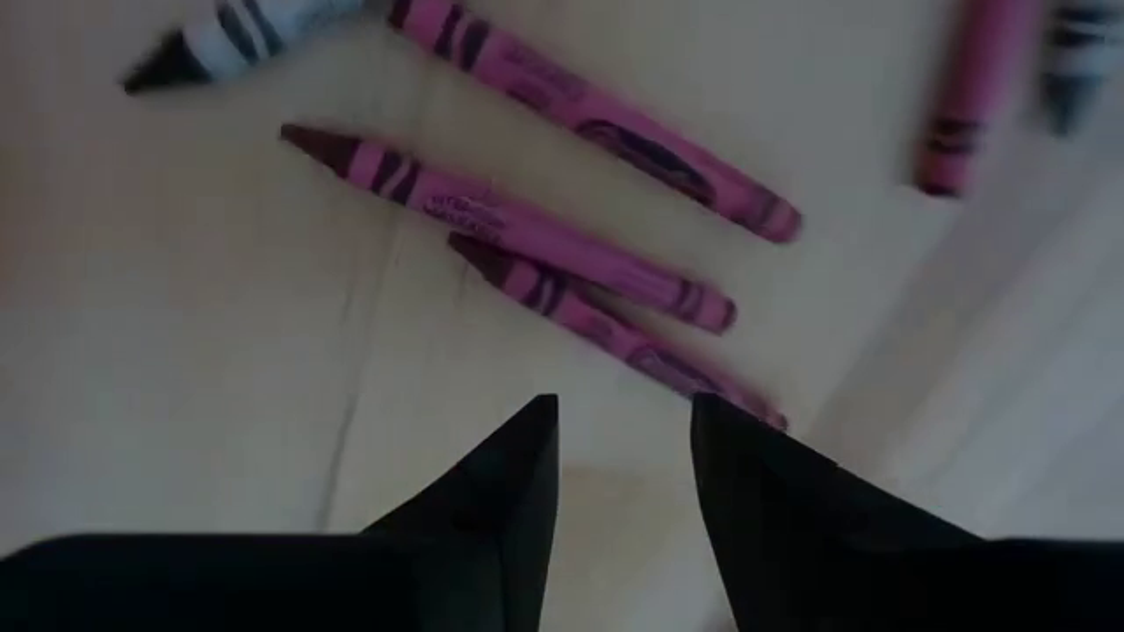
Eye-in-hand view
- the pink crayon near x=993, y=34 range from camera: 9.8 centimetres
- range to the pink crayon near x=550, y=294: 10.9 centimetres
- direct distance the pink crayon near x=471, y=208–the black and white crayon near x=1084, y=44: 11.3 centimetres
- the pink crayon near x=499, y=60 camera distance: 9.0 centimetres
